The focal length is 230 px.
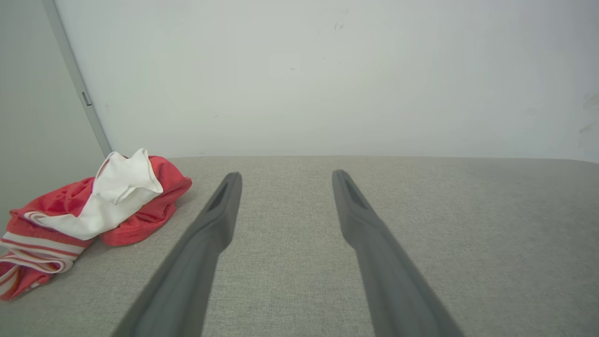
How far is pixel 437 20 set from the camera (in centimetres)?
50.8

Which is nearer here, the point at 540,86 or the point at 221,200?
the point at 221,200

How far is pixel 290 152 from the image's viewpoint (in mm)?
661

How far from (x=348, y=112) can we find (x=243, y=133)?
0.296m

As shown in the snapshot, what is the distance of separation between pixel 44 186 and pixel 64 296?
17.83 inches

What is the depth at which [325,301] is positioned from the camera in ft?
0.667

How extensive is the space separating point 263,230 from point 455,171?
35.9cm

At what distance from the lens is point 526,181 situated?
37.4 centimetres

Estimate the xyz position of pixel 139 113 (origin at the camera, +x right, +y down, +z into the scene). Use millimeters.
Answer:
(-437, -137, 623)

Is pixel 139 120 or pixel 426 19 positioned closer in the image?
pixel 426 19

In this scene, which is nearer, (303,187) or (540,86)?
(303,187)

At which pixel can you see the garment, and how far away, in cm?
(94, 216), 24.4 cm

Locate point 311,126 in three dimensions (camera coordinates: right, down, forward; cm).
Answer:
(3.9, -9.8, 62.6)

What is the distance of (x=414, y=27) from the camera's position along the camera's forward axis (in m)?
0.515

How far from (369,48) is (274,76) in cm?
23.7

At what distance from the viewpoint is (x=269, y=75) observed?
57.1cm

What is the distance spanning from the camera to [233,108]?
61.0 centimetres

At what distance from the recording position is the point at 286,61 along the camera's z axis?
1.820 feet
